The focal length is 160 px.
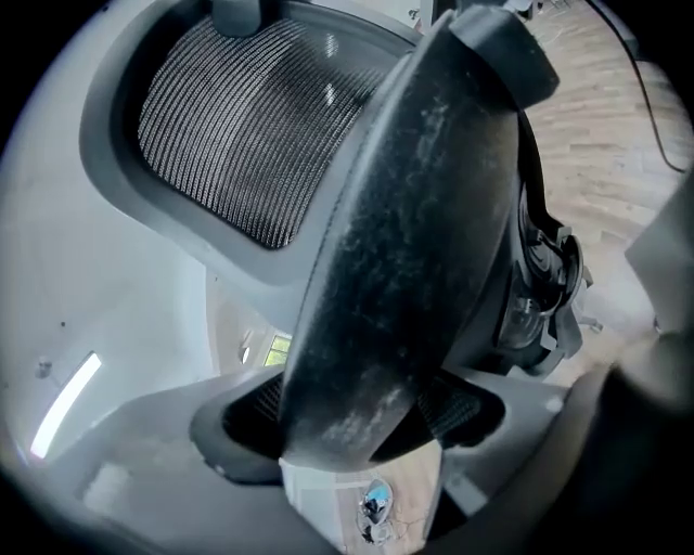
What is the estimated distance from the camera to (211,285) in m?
1.68

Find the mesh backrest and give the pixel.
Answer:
(261, 118)
